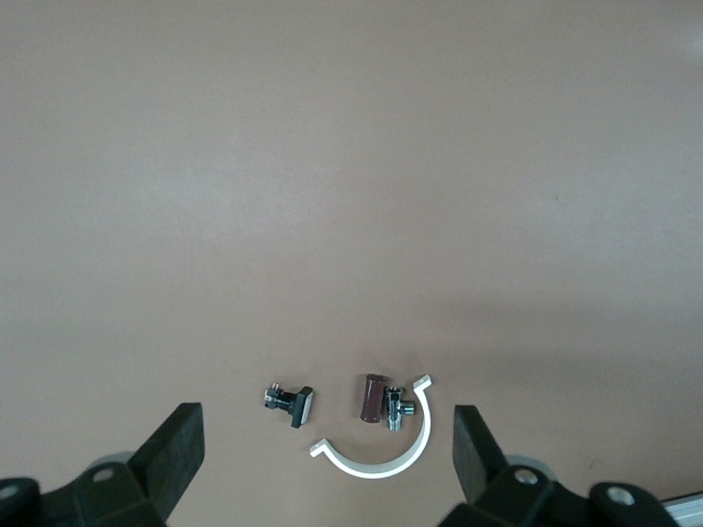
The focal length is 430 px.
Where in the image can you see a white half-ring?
(380, 471)

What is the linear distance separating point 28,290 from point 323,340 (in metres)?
0.43

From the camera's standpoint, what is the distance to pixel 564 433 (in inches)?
23.76

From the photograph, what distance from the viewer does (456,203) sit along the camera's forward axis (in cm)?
58.8

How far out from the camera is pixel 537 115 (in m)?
0.58

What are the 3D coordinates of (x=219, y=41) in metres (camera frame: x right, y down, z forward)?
(-0.187, -0.313, 0.582)

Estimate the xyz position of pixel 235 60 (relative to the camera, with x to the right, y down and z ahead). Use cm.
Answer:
(-16.5, -28.6, 58.3)

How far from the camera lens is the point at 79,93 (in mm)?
591

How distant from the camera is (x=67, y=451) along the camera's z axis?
2.049 ft

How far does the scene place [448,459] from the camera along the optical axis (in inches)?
24.02

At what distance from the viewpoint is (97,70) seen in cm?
58.9

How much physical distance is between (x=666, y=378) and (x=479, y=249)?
1.056 feet

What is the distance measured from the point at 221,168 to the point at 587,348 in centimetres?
57.2

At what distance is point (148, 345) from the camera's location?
2.008ft

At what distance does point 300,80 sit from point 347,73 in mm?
66
